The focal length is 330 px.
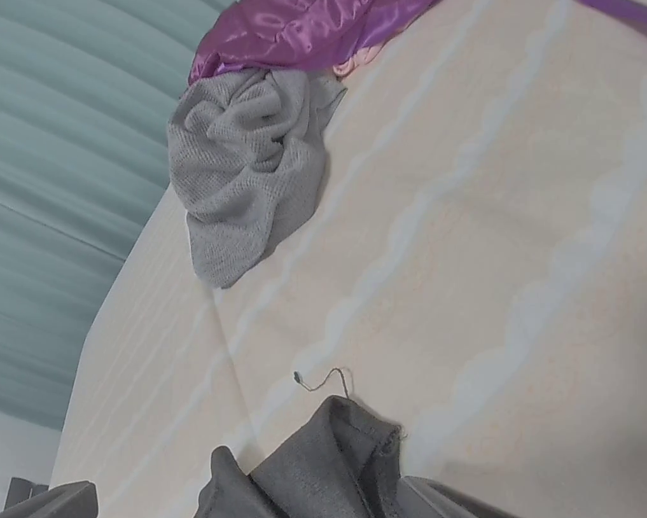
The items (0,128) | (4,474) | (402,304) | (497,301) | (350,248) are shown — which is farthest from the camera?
(4,474)

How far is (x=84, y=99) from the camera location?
1.128 metres

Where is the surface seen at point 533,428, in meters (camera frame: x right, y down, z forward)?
(0.072, 0.050, 0.093)

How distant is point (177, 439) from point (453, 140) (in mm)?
294

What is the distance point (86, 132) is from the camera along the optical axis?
46.64 inches

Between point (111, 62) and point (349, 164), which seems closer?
point (349, 164)

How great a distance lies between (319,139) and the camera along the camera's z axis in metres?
0.303

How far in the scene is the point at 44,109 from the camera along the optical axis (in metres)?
1.060

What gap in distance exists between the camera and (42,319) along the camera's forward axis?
4.710 ft

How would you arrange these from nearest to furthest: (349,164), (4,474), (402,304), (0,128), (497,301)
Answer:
1. (497,301)
2. (402,304)
3. (349,164)
4. (0,128)
5. (4,474)

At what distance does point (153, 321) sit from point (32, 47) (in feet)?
4.740

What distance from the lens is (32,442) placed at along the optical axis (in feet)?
5.105

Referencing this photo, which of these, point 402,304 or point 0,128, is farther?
point 0,128

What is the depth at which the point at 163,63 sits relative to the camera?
3.977ft

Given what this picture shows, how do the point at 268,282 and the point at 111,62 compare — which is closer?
the point at 268,282

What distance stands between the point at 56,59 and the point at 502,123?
1625mm

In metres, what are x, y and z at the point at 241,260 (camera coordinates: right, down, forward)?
(-0.071, 0.000, 0.283)

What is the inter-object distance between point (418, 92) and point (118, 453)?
0.482 meters

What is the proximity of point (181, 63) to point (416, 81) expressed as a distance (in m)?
1.385

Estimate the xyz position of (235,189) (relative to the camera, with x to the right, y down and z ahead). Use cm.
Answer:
(-6.4, -5.4, 24.4)

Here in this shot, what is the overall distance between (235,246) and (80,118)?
142.3 cm

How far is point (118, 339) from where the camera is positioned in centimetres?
58.0

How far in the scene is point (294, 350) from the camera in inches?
7.55
